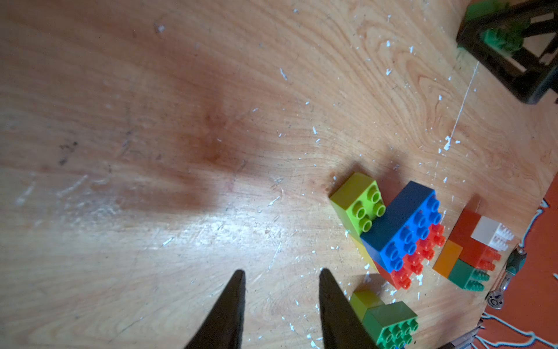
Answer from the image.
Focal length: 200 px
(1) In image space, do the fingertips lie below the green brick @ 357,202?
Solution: yes
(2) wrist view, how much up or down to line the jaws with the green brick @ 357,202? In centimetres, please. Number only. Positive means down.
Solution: -0.4
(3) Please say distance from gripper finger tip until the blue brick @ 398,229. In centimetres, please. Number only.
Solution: 9.9
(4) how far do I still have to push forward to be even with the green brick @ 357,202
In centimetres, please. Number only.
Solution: 5.5
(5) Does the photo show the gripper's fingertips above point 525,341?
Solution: yes
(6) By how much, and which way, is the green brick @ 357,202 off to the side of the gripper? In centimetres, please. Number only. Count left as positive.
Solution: -5.5
